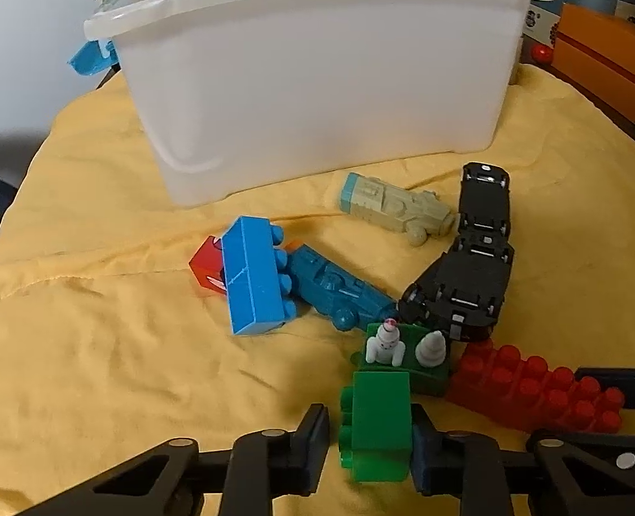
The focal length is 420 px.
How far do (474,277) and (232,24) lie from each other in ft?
0.566

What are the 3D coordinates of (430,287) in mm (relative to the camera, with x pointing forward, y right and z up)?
(176, 48, -12)

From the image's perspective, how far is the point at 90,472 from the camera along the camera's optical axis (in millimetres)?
146

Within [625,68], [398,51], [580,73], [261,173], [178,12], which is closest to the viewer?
[178,12]

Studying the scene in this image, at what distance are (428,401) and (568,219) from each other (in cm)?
16.0

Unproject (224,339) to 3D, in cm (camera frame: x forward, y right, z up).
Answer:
(19.5, -4.4, -3.7)

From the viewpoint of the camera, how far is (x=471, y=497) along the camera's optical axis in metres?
0.066

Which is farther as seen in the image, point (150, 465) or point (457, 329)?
point (457, 329)

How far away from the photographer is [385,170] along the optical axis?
281 millimetres

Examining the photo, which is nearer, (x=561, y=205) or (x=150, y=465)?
(x=150, y=465)

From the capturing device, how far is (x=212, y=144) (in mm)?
244

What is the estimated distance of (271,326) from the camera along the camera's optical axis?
185 millimetres

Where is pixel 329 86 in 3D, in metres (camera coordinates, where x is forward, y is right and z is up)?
(0.236, 0.005, 0.102)

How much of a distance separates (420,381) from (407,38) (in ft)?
0.626

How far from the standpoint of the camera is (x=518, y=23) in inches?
8.74

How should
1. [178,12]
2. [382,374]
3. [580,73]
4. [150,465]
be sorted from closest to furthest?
1. [150,465]
2. [382,374]
3. [178,12]
4. [580,73]

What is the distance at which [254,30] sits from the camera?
19.7 cm

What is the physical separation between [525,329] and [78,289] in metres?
0.248

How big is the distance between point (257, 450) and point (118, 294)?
16.3cm

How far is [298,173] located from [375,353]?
156mm

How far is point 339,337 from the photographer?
0.189 metres

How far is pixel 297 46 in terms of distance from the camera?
211mm

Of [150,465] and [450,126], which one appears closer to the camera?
[150,465]
